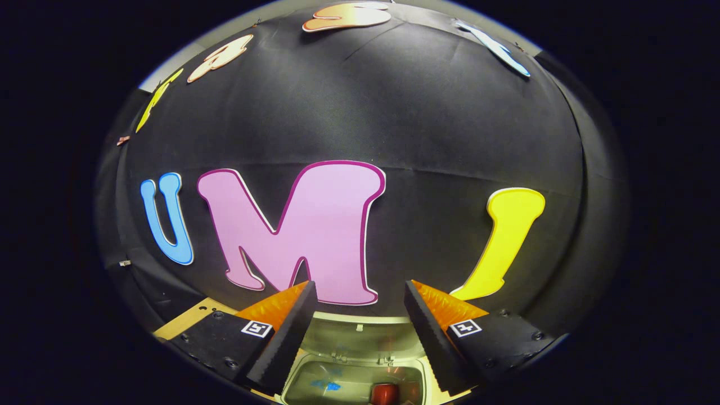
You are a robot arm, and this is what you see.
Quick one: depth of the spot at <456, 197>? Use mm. about 238 millimeters
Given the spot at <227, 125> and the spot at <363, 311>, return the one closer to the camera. the spot at <227, 125>
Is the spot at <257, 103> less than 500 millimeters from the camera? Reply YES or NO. YES
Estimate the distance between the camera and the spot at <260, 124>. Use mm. about 221 millimeters
